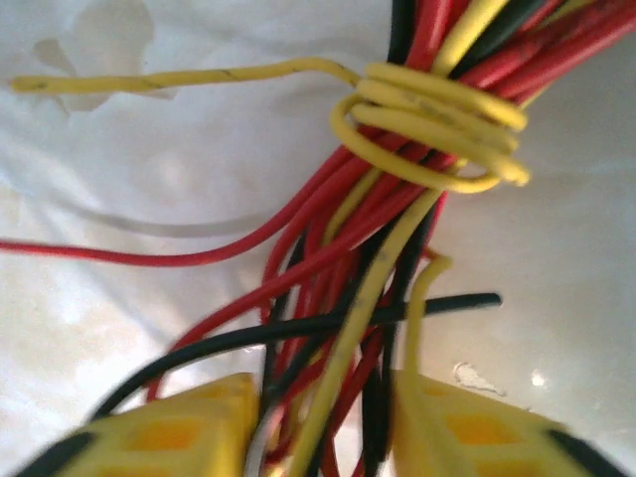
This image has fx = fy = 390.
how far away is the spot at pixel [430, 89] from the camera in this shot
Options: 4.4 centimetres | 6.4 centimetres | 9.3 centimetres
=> 6.4 centimetres
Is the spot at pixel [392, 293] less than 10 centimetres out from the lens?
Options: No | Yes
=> Yes
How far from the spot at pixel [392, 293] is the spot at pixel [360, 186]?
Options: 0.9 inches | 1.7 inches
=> 0.9 inches
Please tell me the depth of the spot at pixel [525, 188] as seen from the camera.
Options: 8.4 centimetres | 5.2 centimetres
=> 8.4 centimetres
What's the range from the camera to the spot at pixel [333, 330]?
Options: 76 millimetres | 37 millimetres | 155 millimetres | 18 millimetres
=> 76 millimetres
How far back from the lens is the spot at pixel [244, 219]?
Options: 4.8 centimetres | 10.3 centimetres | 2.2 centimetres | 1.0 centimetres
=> 10.3 centimetres
